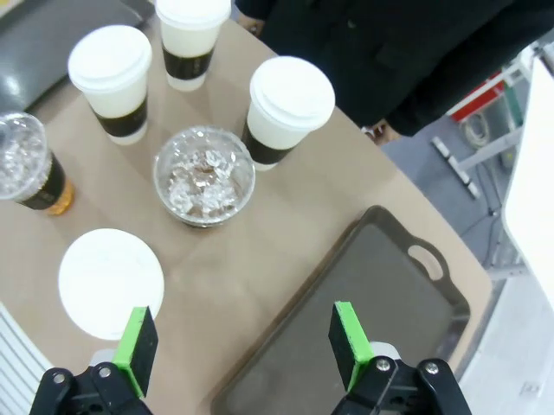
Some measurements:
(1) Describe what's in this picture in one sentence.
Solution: A gripper with green-edged fingers hovers over a tan table holding white-lidded paper cups, clear plastic cups with ice, a white disc and dark trays, with a person in dark clothes standing at the far side.
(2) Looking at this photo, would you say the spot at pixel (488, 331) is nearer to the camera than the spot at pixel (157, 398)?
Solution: no
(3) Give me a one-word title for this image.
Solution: Drinks
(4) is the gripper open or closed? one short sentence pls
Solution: The gripper is open.
